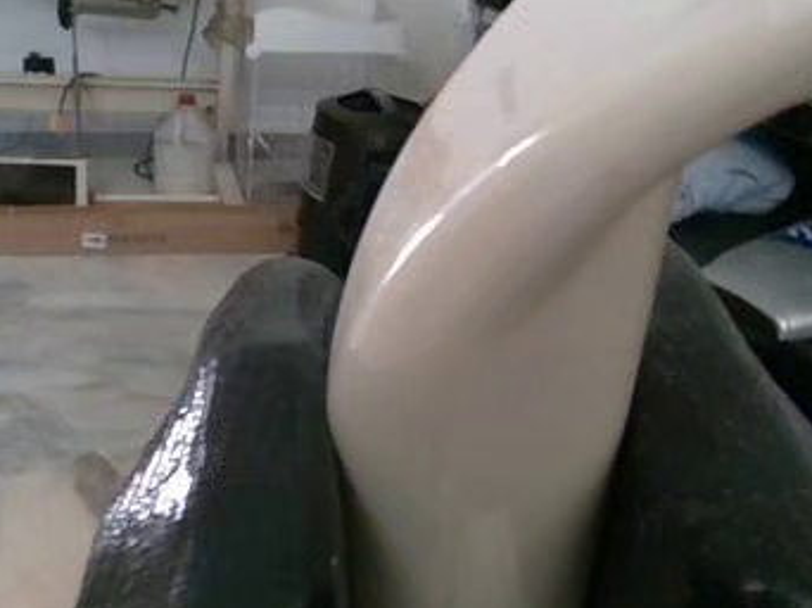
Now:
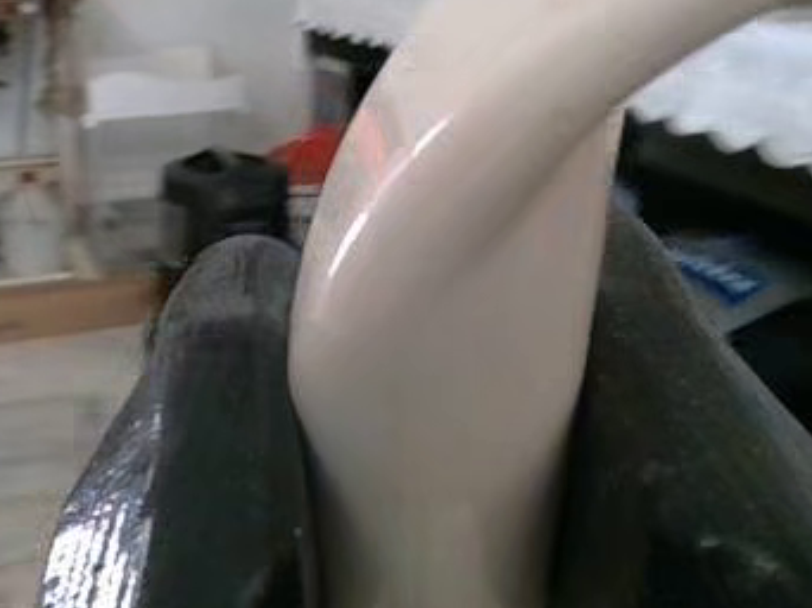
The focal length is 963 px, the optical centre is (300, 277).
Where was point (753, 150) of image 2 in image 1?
out of view
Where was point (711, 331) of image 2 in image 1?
on the gripper
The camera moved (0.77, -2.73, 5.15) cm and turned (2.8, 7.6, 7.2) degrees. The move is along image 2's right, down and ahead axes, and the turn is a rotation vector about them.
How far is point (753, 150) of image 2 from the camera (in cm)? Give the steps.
In image 1: out of view, so can't triangulate
Estimated depth ≈ 91.5 cm
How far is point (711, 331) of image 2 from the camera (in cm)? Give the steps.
In image 1: it moves with the camera, so can't triangulate
Estimated depth ≈ 7.1 cm
